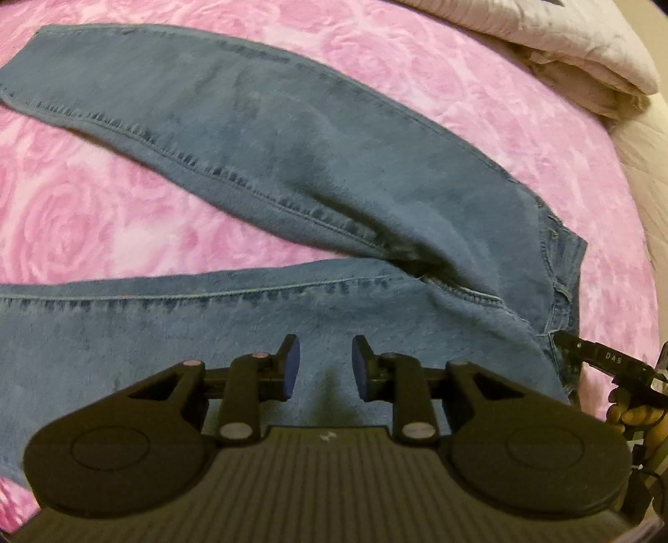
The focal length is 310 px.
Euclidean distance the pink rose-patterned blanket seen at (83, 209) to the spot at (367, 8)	19 in.
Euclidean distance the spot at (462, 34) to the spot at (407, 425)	26 in.
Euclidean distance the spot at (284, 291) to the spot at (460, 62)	19 in.
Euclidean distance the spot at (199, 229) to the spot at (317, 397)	6 in.
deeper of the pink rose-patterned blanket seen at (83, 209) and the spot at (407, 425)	The pink rose-patterned blanket seen at (83, 209).
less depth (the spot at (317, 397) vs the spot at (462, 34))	The spot at (317, 397).
